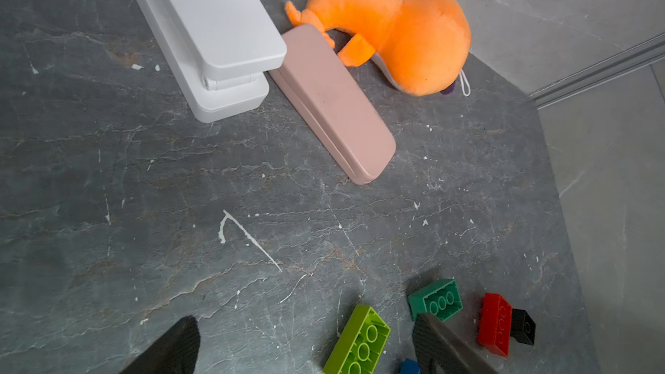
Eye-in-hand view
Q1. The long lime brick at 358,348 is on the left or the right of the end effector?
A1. Right.

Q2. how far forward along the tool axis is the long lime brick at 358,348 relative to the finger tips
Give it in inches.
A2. 3 inches or so.

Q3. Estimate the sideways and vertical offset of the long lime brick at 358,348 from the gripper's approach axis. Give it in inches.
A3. Go 2 inches right and 5 inches down.

